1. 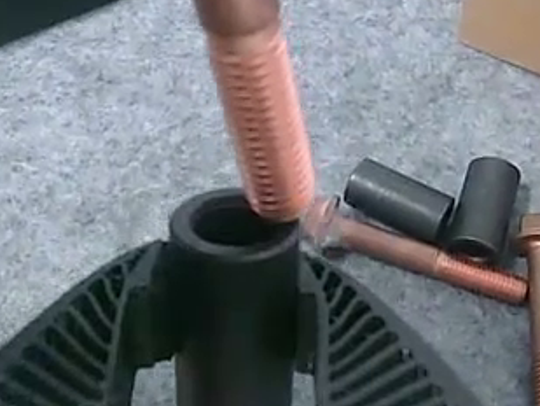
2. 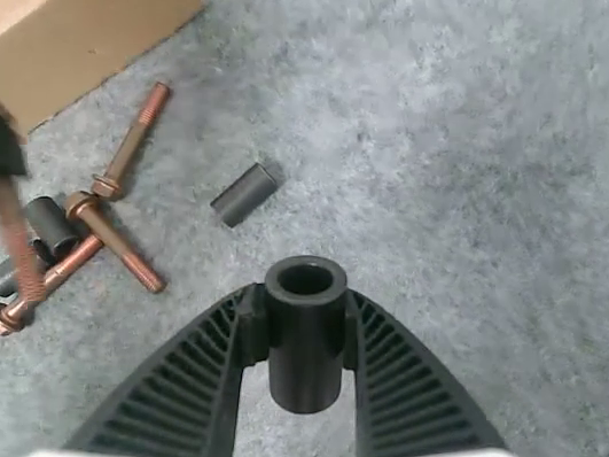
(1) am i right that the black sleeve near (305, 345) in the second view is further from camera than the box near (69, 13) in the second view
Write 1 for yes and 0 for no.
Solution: 0
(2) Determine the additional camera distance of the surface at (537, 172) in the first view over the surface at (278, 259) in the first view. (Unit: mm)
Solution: 169 mm
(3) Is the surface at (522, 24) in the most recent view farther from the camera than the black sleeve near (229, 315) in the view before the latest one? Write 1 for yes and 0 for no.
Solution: 1
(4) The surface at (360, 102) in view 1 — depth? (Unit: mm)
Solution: 304 mm
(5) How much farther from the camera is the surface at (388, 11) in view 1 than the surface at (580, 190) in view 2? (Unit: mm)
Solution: 83 mm
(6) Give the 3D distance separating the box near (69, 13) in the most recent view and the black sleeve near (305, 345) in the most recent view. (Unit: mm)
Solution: 236 mm
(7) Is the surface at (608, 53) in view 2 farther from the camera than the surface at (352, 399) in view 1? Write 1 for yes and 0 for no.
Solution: 1
